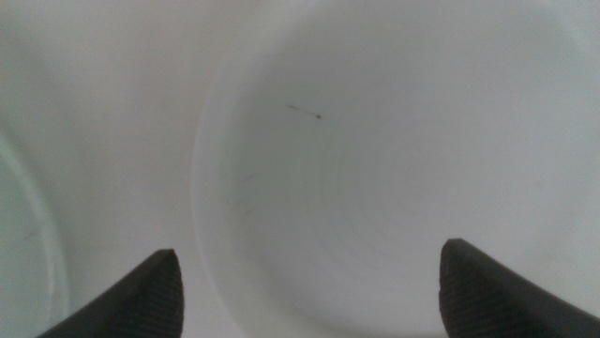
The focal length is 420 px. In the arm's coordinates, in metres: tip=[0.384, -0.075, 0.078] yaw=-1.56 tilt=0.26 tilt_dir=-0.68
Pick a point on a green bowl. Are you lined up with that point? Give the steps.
Green bowl: at (22, 245)
Going straight down, the gripper lands at: (290, 218)
Offset right in the picture ≈ -0.099 m
Offset up in the picture ≈ -0.002 m
Picture right, in the arm's axes = (cos(yaw), sin(yaw)) = (cos(-1.56), sin(-1.56)) = (0.011, -1.000)
Picture up, in the arm's axes = (-sin(yaw), cos(yaw)) = (1.000, 0.011)
Move = offset right · picture right + offset up · picture up = -0.099 · (0.011, -1.000) + (-0.002) · (1.000, 0.011) = (-0.003, 0.099) m
New position = tip + move = (0.384, -0.075) + (-0.003, 0.099) = (0.381, 0.024) m
Distance to move = √((-0.003)² + 0.099²) = 0.099 m
Lined up (within 0.02 m)? 0.099 ≥ 0.02, so no
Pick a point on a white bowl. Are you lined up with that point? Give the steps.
White bowl: at (394, 178)
Going straight down, the gripper lands at: (290, 218)
Offset right in the picture ≈ 0.044 m
Offset up in the picture ≈ 0.013 m
Picture right, in the arm's axes = (cos(yaw), sin(yaw)) = (cos(-1.56), sin(-1.56)) = (0.011, -1.000)
Picture up, in the arm's axes = (-sin(yaw), cos(yaw)) = (1.000, 0.011)
Move = offset right · picture right + offset up · picture up = 0.044 · (0.011, -1.000) + 0.013 · (1.000, 0.011) = (0.013, -0.044) m
New position = tip + move = (0.384, -0.075) + (0.013, -0.044) = (0.397, -0.119) m
Distance to move = √(0.013² + (-0.044)²) = 0.046 m
Lined up (within 0.02 m)? 0.046 ≥ 0.02, so no
